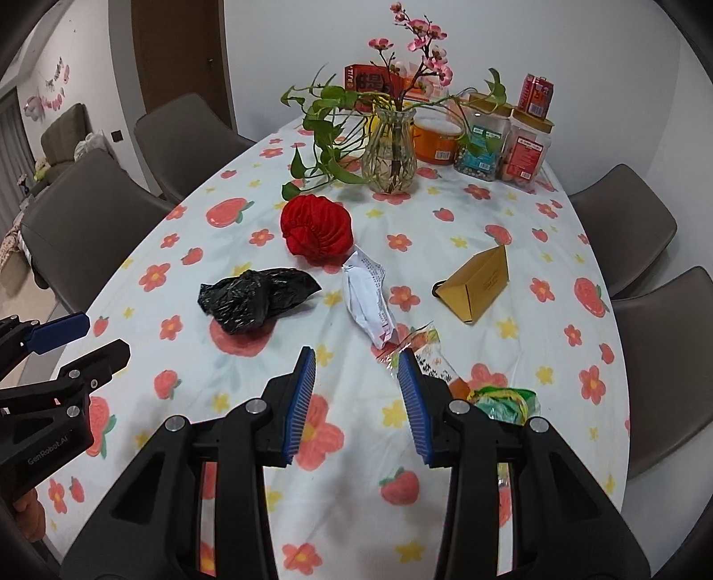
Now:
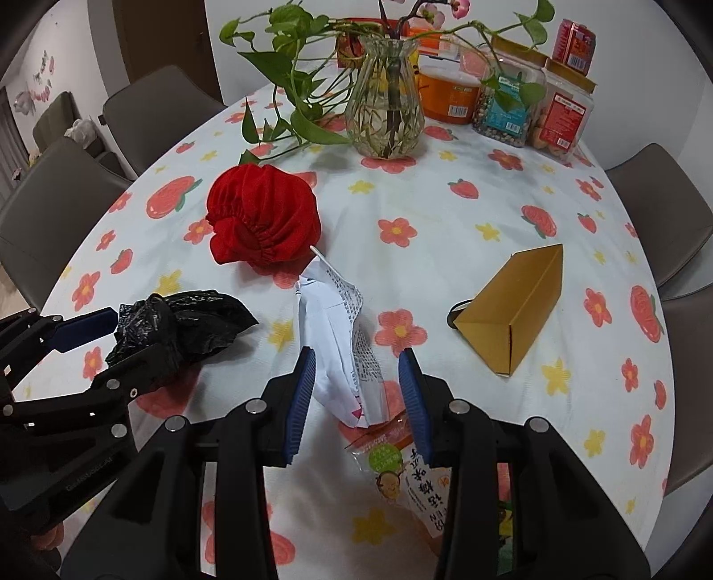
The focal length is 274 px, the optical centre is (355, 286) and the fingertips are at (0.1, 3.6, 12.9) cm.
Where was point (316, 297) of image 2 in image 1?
[356, 275]
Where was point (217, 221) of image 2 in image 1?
[292, 228]
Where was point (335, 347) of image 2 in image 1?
[369, 301]
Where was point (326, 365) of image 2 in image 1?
[363, 312]
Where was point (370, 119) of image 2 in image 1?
[380, 165]
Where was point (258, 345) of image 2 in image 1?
[316, 306]
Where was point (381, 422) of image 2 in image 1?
[396, 343]
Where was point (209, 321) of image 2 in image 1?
[293, 284]
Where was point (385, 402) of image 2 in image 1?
[398, 333]
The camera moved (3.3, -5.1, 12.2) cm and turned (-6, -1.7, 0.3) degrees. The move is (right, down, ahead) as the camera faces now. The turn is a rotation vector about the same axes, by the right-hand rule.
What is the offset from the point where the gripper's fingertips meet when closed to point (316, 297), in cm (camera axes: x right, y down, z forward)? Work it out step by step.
Match in image 1: (356, 275)
Lens distortion: small
With the camera's turn undone = (356, 275) rotated by (6, 1.7, -0.3) degrees = (364, 246)
Parallax in y = 246 − 297 = -51 px
Pixels from centre = 246 − 286 = -40 px
Depth = (focal length × move down − pixels from centre × move ahead) / parallax = (274 × (-5.1) − (-40) × 12.2) / (-51) = (-1397.4 − (-488)) / (-51) = -909.4 / (-51) = 17.8 cm
Right of the camera = (x − centre x) × depth / focal length = (316 − 355) × 17.8 / 274 = -2.5 cm
Down from the camera = (y − centre y) × depth / focal length = (297 − 286) × 17.8 / 274 = 0.7 cm
Offset = (right, down, depth) − fingertips = (-2.5, 0.7, 17.8) − (0.1, 3.6, 12.9) = (-2.6, -2.9, 4.9) cm
Between the fingers? no
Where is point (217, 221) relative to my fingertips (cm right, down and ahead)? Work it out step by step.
Match in image 1: (292, 228)
Lens distortion: too large to triangulate
Estimated depth ≈ 17.1 cm
Right of the camera ≈ -9.7 cm
Down from the camera ≈ -4.6 cm
Offset = (right, down, depth) − fingertips = (-9.7, -4.6, 17.1) − (0.1, 3.6, 12.9) = (-9.8, -8.2, 4.2) cm
Between the fingers? no
